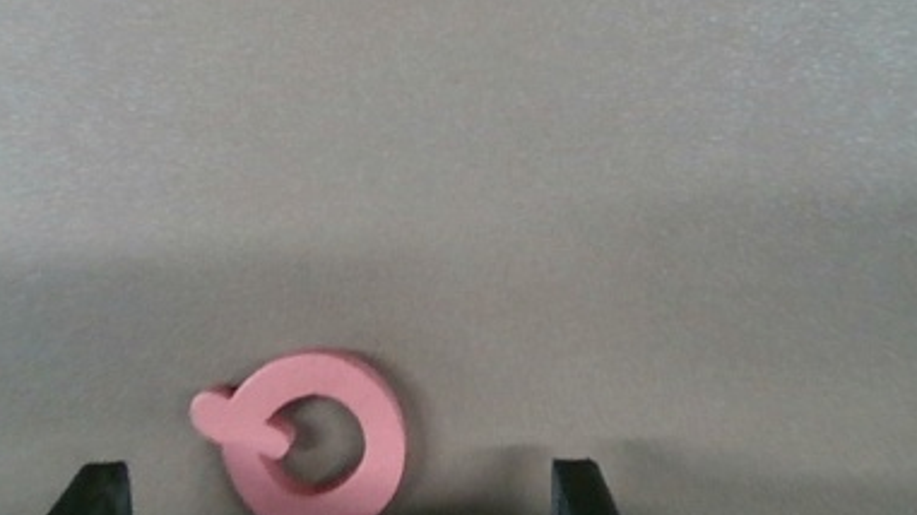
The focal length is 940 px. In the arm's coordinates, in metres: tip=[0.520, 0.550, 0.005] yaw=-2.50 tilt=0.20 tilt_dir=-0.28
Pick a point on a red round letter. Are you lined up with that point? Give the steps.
Red round letter: pixel (311, 444)
Where the gripper would land: (341, 489)
Gap right in the image ≈ -0.007 m
Gap up in the image ≈ 0.006 m
Image right, in the arm's axes = (cos(yaw), sin(yaw)) = (cos(-2.50), sin(-2.50)) = (-0.801, -0.598)
Image up, in the arm's axes = (-sin(yaw), cos(yaw)) = (0.598, -0.801)
Move = gap right · image right + gap up · image up = -0.007 · (-0.801, -0.598) + 0.006 · (0.598, -0.801) = (0.009, -0.001) m
Goal = tip + move = (0.520, 0.550) + (0.009, -0.001) = (0.529, 0.549) m
Distance to move = √(0.009² + (-0.001)²) = 0.009 m
Lined up (within 0.02 m)? 0.009 < 0.02, so yes
